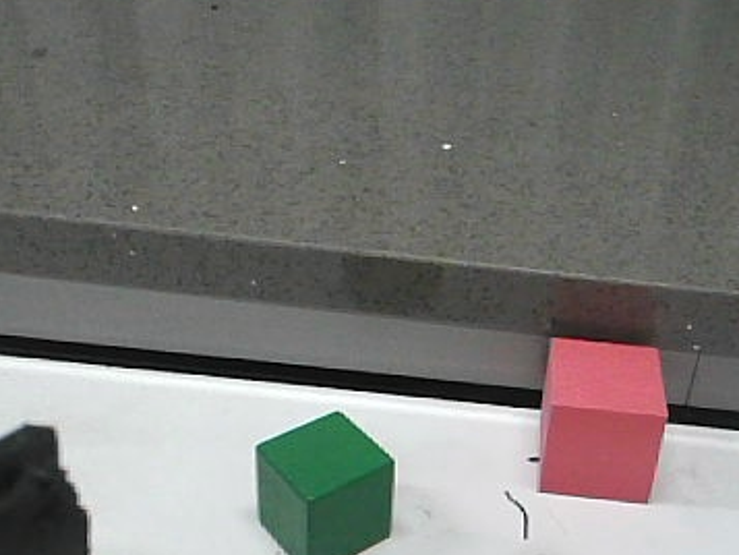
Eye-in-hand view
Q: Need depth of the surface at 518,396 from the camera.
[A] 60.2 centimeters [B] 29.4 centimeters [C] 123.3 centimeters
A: [A] 60.2 centimeters
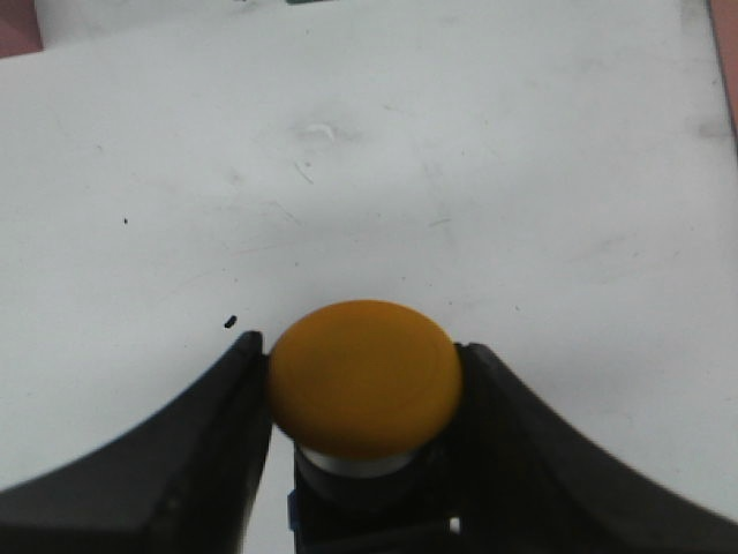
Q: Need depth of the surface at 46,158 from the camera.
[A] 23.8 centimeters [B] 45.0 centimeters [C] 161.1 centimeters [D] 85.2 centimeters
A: [A] 23.8 centimeters
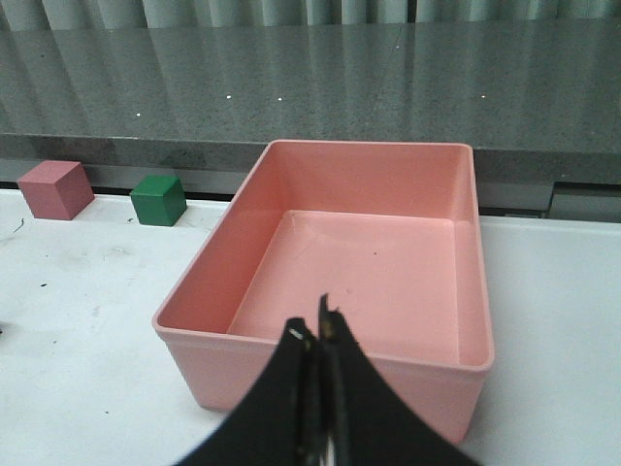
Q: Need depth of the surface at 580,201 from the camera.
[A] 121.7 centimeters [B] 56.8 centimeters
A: [B] 56.8 centimeters
